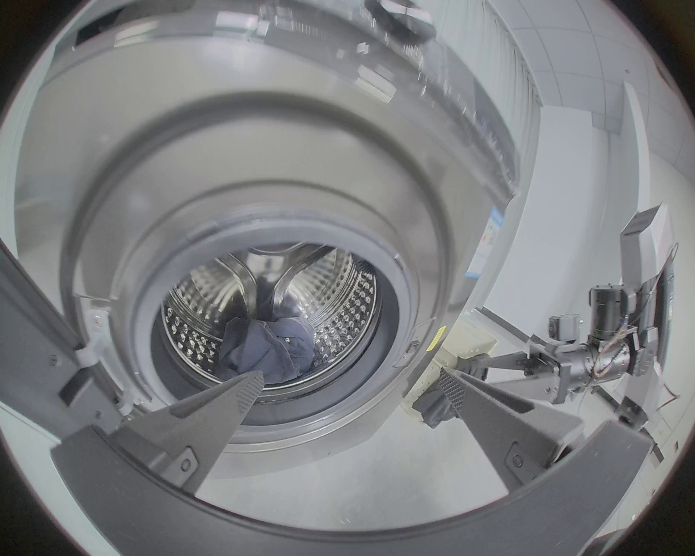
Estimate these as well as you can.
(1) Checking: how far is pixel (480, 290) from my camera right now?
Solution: About 182.1cm from the camera.
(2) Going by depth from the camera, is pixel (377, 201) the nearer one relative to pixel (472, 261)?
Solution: yes
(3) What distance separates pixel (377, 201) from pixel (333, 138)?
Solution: Straight line: 6.1cm.
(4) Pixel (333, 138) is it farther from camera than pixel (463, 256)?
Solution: no
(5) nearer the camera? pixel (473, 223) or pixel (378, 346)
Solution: The closer one is pixel (473, 223).
